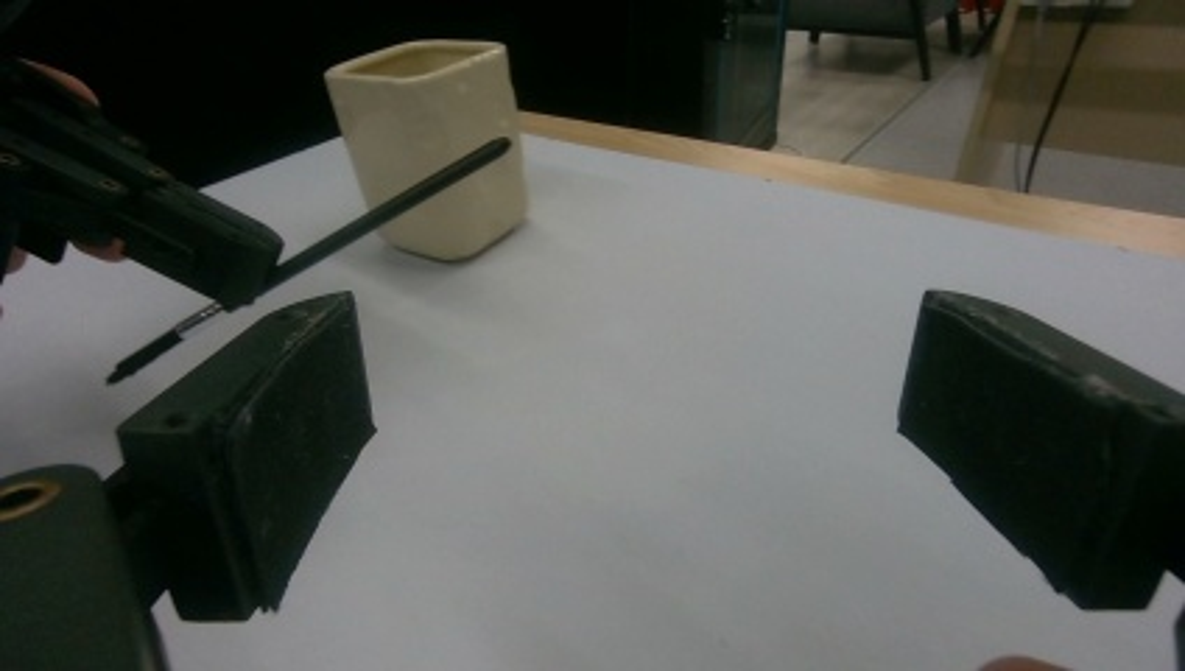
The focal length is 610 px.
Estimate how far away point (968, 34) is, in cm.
331.9
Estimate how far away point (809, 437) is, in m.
0.24
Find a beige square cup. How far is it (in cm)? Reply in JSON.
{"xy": [420, 93], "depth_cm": 30.2}
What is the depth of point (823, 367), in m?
0.27
